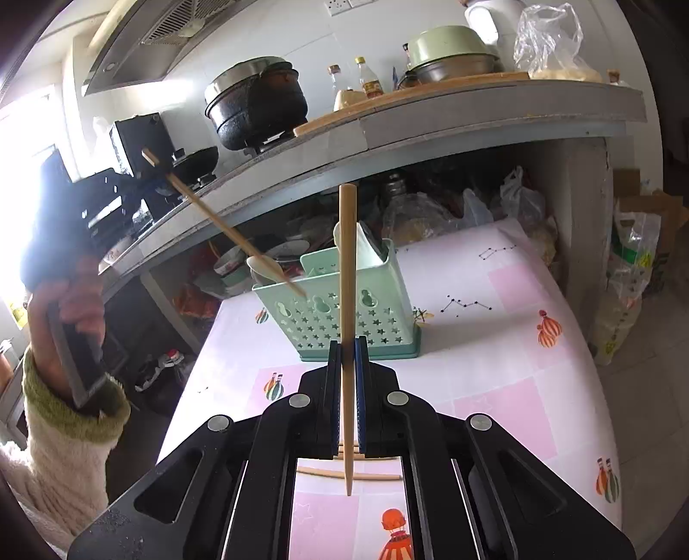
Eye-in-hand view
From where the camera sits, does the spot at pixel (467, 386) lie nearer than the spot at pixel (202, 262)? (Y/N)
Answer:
Y
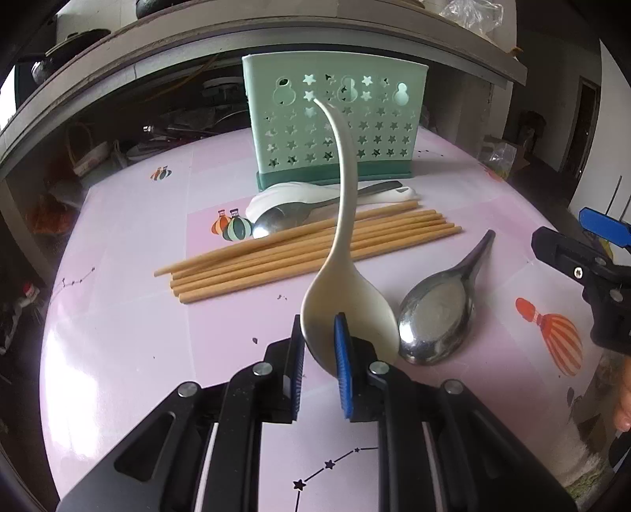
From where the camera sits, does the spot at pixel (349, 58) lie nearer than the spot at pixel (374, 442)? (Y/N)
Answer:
N
